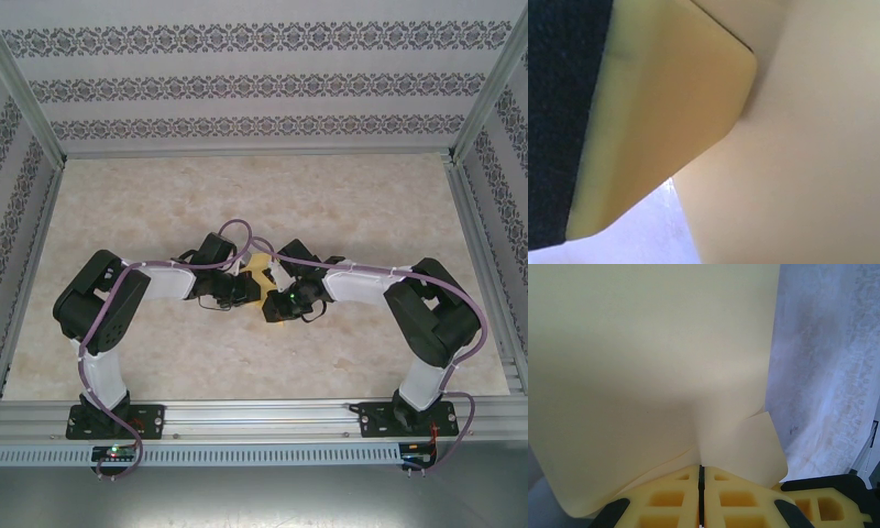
1. Estimate the distance between the camera and the sheet seen at x=864, y=166. In cm, please. Leave out the unit.
7.4
2. From this vantage point, how far off is point x=773, y=163? In cm, please. Leave out the unit.
8.2
3. Find the distance between point x=791, y=137 and the camera. In cm, please. Leave out the unit.
7.9
4. How far back from the lens is point x=848, y=246? In cm, please. Leave out the unit.
7.7
5. Roughly how far is the sheet seen at x=864, y=166 from point x=791, y=137 in the actual scene? In cm, please. Leave out the unit.
1.4
6. What is the depth value of point x=787, y=23? In cm, please. Leave out the unit.
7.8
